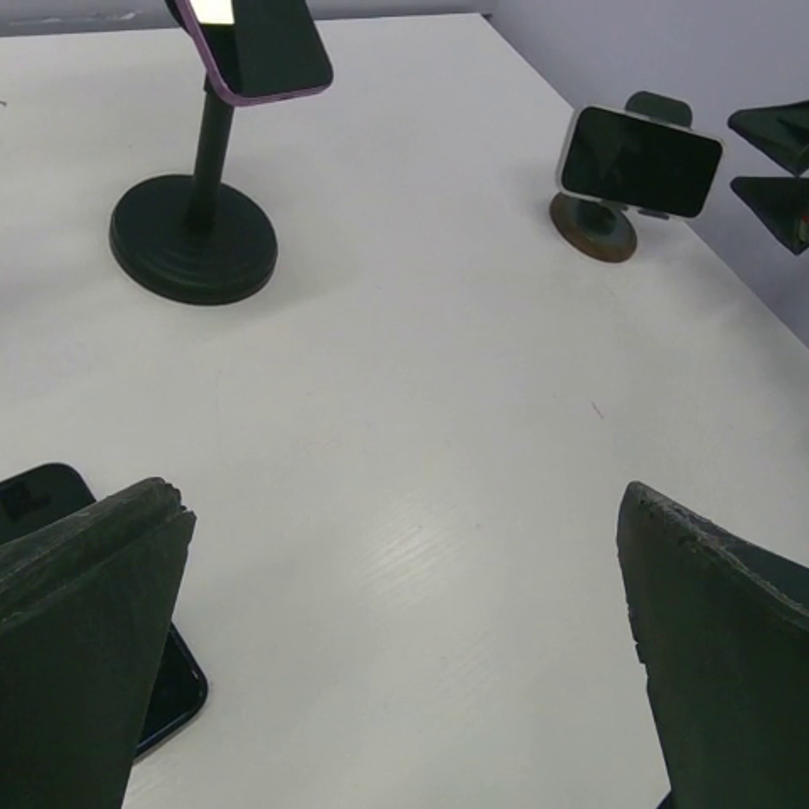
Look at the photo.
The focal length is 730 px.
1. If this photo were rotated 180 degrees, would the dark phone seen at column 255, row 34 end up left of centre?
no
2. If this photo were flipped top to bottom, which half would the stand seen at column 189, row 231 appear in, right or left?
left
3. Measuring x from the photo's centre, increasing to the left, is the dark phone's horizontal error negative or positive?
positive
